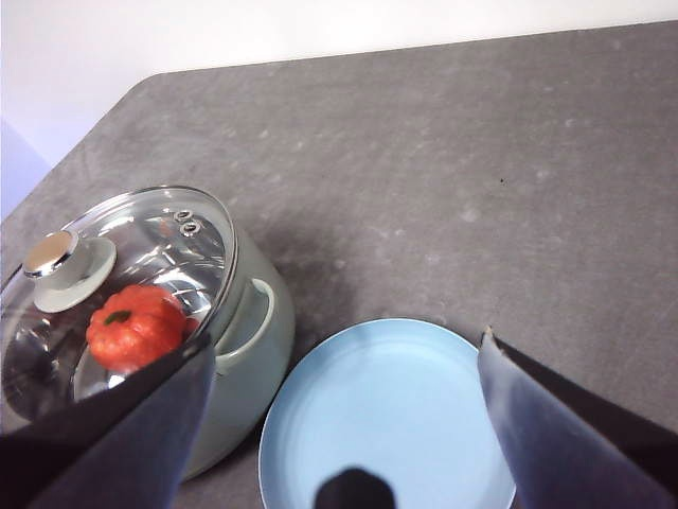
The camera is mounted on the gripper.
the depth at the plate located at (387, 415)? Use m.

0.391 m

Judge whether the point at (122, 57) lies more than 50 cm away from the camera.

yep

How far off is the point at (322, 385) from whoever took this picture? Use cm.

42.0 cm

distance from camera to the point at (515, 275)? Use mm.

435 mm

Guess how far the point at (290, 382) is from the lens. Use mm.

414 mm

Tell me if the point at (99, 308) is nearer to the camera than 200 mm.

nope

